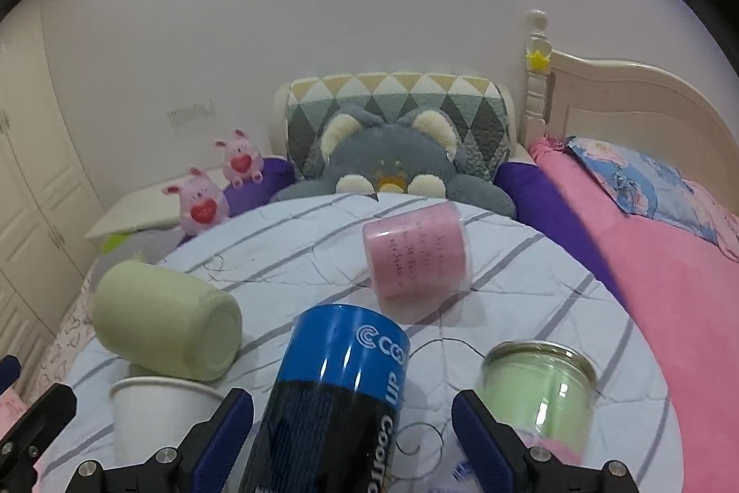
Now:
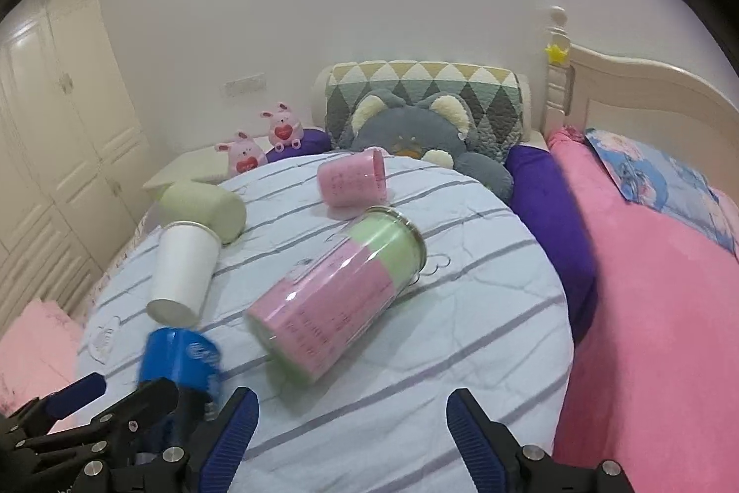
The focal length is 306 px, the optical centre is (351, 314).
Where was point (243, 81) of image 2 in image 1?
[188, 107]
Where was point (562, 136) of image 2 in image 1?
[544, 146]
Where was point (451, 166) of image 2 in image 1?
[444, 193]
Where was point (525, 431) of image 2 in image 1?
out of view
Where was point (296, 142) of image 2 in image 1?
[257, 174]
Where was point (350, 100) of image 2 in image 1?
[315, 121]
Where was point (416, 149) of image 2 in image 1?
[402, 175]
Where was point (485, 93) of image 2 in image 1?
[467, 106]
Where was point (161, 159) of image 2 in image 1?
[104, 202]
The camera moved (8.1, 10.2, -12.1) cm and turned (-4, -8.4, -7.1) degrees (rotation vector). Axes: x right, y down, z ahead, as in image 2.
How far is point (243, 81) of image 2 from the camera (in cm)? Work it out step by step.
Same point in image 1: (188, 107)
Lens distortion: too large to triangulate
Depth by eye ≈ 103.1 cm
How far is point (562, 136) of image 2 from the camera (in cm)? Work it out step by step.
Same point in image 1: (544, 146)
Lens distortion: too large to triangulate
Depth by eye ≈ 72.2 cm
